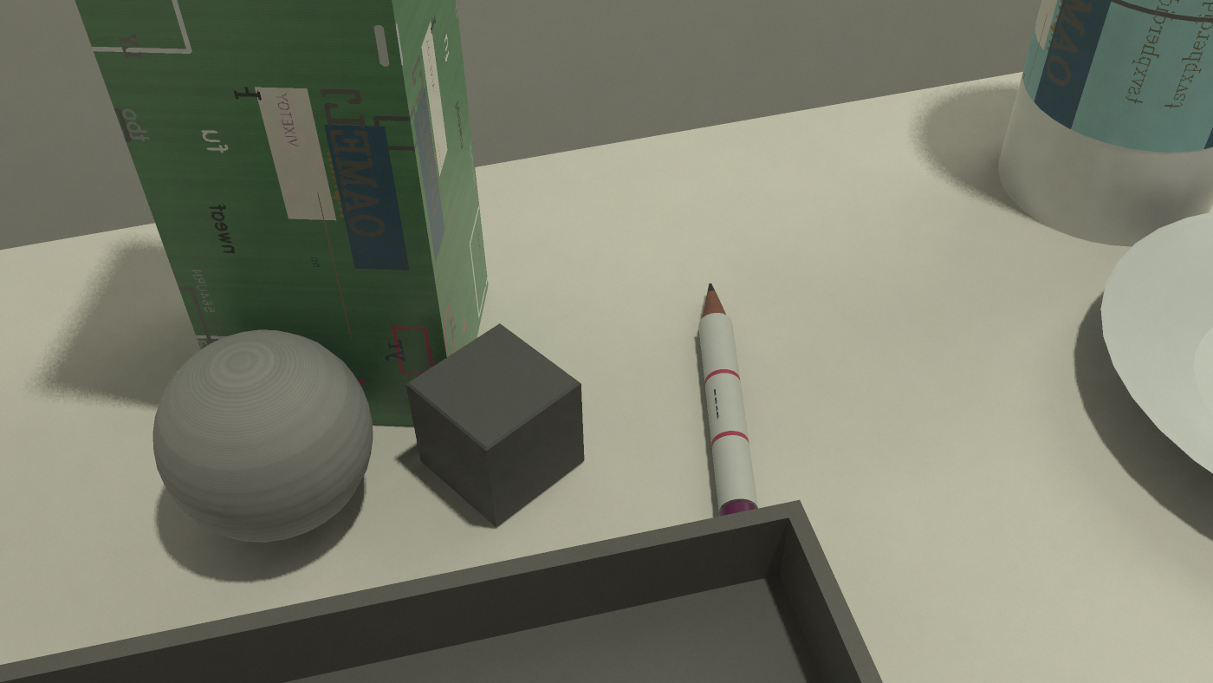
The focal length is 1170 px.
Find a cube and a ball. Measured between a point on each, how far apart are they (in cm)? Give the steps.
Cube: pixel (497, 422), depth ≈ 30.9 cm
Ball: pixel (262, 436), depth ≈ 28.7 cm
Offset across the image ≈ 5.6 cm
Depth offset = 30.9 − 28.7 = 2.2 cm
Total distance = √(offset across the image² + depth offset²) = √(5.6² + 2.2²) = 6.0 cm
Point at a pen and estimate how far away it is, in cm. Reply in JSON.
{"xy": [726, 410], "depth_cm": 34.3}
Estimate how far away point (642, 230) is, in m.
0.420
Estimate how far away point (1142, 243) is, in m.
0.380
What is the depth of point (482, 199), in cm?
43.4
